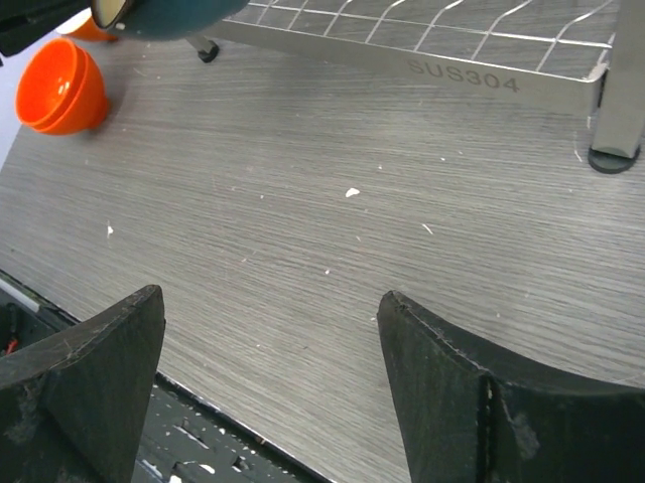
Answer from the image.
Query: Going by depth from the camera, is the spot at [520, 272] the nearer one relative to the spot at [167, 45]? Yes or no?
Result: yes
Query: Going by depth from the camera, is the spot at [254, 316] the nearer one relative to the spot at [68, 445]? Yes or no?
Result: no
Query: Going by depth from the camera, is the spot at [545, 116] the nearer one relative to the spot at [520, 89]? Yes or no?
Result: no
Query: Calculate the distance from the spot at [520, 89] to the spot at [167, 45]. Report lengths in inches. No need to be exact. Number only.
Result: 16
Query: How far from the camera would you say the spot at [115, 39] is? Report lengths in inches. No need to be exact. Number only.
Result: 22
